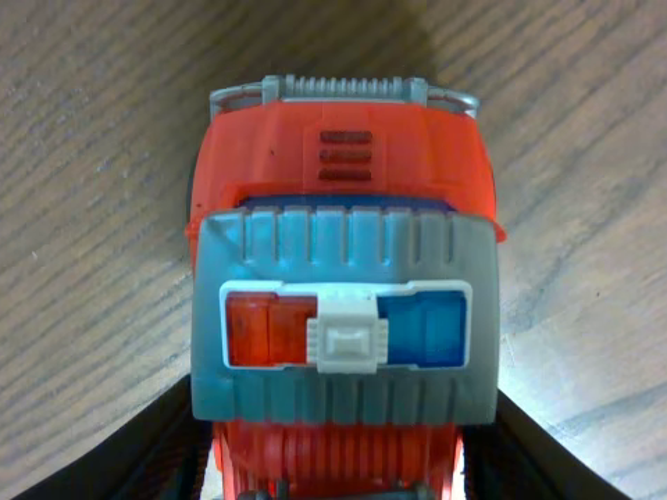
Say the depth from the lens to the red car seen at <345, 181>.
I'd say 7.4 centimetres.
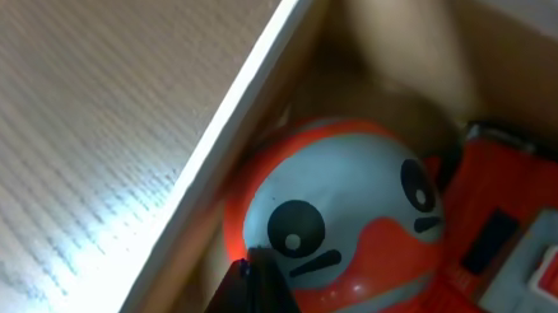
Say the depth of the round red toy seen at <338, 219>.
I'd say 9.9 centimetres.
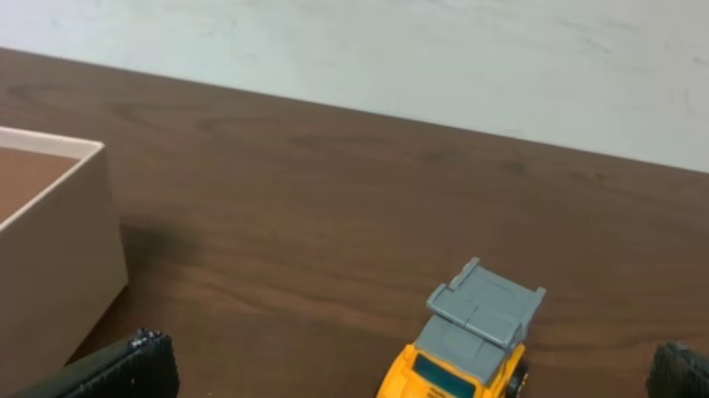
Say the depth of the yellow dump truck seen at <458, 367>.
I'd say 22.9 centimetres.
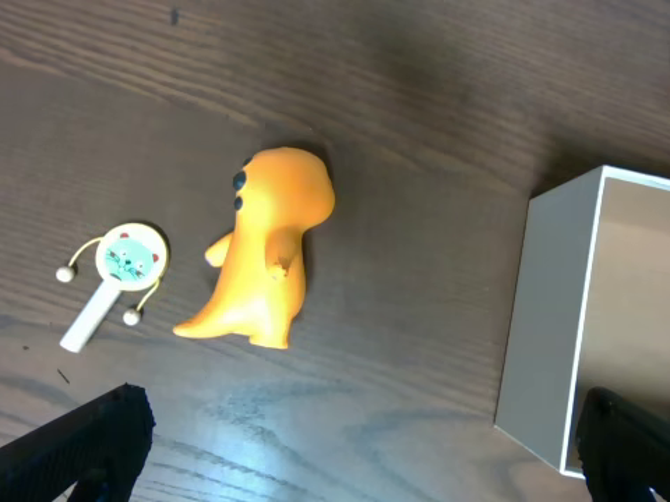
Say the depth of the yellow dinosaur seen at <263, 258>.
I'd say 29.1 centimetres.
